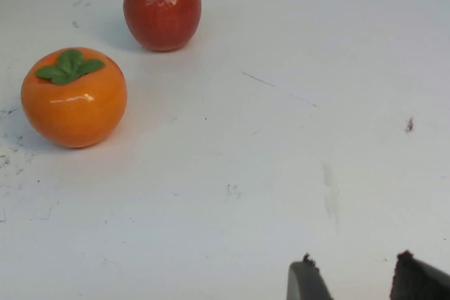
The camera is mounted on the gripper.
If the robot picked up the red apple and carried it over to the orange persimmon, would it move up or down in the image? down
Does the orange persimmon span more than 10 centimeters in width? no
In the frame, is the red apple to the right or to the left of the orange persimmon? right
